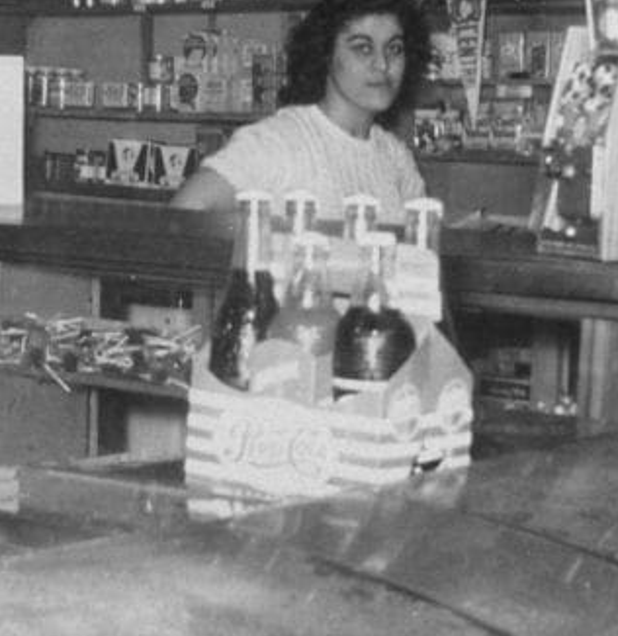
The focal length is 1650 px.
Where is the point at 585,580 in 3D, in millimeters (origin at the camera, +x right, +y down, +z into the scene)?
(154, 146, 928)

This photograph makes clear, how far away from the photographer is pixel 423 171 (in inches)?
214

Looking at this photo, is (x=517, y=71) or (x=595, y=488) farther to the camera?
(x=517, y=71)

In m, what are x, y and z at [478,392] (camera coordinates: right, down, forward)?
(0.25, 0.11, 2.43)

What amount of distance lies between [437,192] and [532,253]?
315cm

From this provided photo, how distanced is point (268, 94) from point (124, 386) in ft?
9.14

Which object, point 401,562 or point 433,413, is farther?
point 433,413

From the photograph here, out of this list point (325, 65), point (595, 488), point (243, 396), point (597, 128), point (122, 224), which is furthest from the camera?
point (325, 65)

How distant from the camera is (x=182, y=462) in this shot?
60.0 inches

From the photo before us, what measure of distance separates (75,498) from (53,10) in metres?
5.11

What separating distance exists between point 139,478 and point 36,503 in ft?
0.47

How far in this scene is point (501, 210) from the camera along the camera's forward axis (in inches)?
214

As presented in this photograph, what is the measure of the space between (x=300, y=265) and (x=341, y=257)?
105 mm

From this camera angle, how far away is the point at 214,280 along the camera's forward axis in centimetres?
266

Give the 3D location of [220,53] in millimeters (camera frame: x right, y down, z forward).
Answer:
(-315, -936, 5825)

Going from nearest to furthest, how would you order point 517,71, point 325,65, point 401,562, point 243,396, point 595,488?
1. point 401,562
2. point 595,488
3. point 243,396
4. point 325,65
5. point 517,71

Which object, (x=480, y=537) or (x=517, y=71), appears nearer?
(x=480, y=537)

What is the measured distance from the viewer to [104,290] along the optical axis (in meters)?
3.32

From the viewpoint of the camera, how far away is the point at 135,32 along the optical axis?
6.34 metres

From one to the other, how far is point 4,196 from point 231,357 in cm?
254

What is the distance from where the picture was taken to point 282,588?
2.81 feet

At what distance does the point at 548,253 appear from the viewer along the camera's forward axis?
2.29 meters

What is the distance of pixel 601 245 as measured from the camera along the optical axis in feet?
7.24
